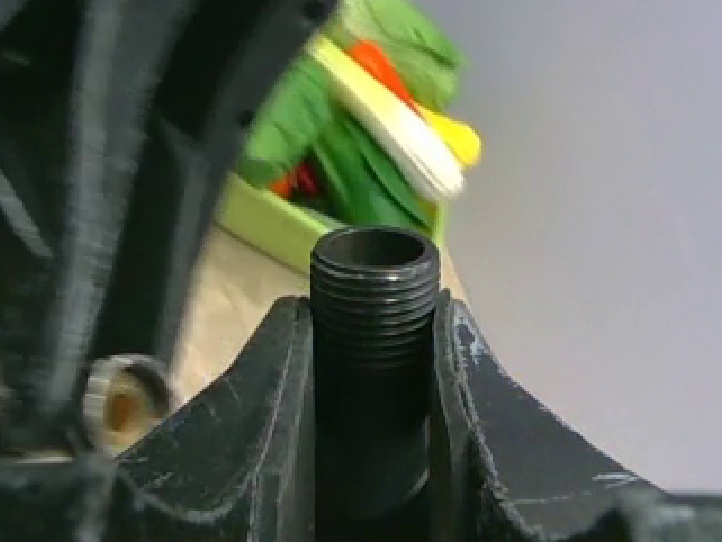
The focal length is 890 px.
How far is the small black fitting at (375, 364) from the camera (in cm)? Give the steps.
Physical span: about 4.4 cm
Edges: (375, 228), (375, 518)
Span in pixels = 518 - 228 = 290 px
Distance from the camera = focal length * physical span / span in pixels = 890 * 4.4 / 290 = 13.5 cm
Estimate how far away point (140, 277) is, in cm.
20.1
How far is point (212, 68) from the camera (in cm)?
21.2
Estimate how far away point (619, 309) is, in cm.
82.6
